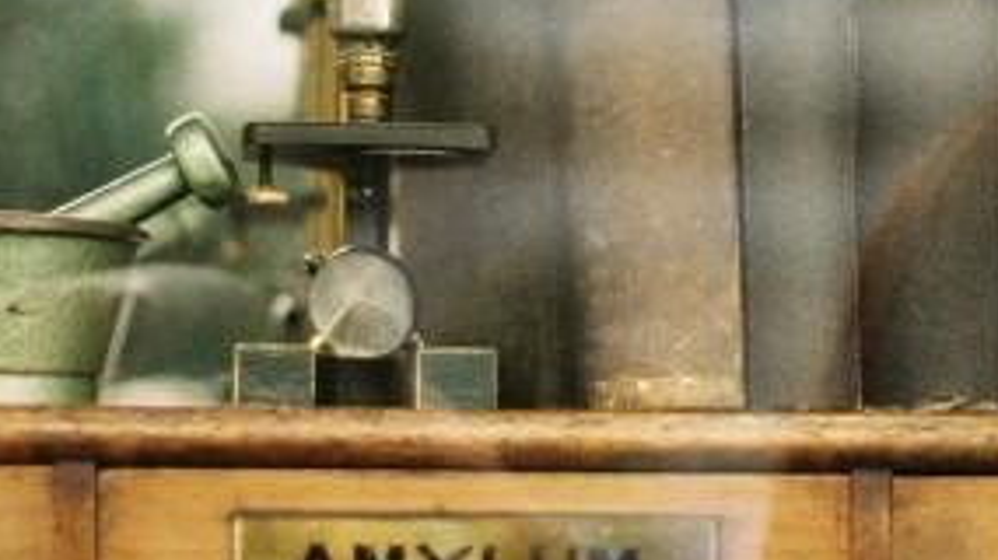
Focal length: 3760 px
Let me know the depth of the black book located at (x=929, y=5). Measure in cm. Around 113.7 cm.
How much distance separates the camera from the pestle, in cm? Maybe 120.1 cm.
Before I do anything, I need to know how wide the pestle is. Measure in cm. Around 2.3 cm across.
